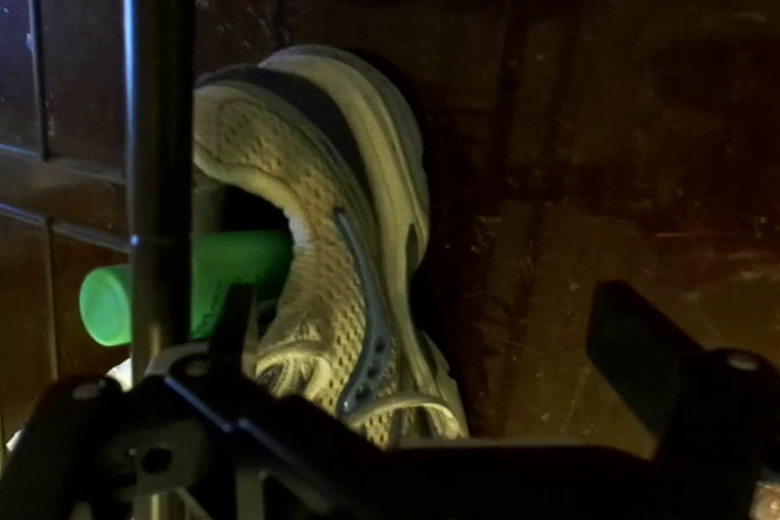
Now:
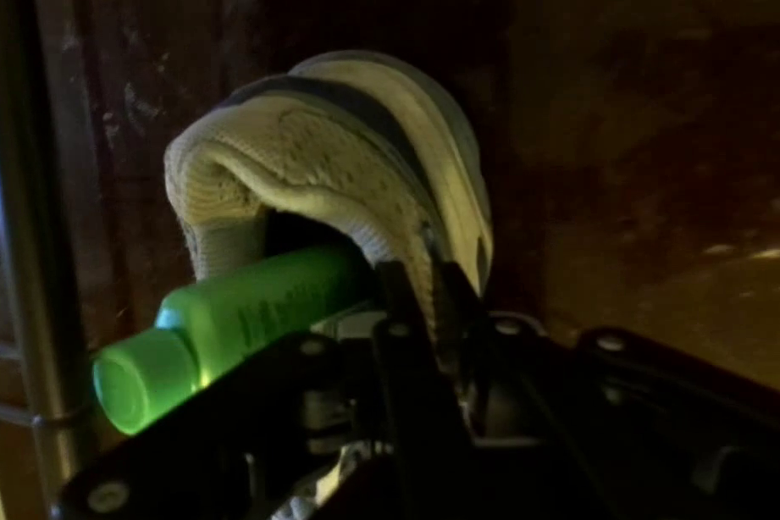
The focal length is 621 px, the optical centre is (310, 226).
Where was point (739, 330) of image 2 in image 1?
[735, 330]
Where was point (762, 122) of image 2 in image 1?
out of view
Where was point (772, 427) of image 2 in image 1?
on the gripper
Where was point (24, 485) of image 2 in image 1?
[12, 347]
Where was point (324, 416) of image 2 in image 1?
on the gripper
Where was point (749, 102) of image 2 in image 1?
out of view
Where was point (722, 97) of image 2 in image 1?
out of view
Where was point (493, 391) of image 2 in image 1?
on the gripper
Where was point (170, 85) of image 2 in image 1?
out of view
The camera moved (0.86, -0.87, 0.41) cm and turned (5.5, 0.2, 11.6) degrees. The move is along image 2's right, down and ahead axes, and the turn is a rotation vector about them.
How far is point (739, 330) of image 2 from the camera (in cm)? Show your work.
Same point in image 1: (735, 330)
Lens distortion: small
Corrected for the turn = (735, 330) rotated by (-5.5, -0.2, -11.6) degrees = (756, 302)
Shift in y = 302 - 330 = -28 px
Pixels from centre = 302 - 226 = 76 px
Depth = (focal length * move down - pixels from centre * move ahead) / shift = (621 * (-0.87) - 76 * 0.41) / (-28) = (-540.27 - 31.16) / (-28) = -571.43 / (-28) = 20.4 cm
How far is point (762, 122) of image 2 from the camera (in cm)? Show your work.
Same point in image 1: out of view, so can't triangulate
Depth: about 18.9 cm
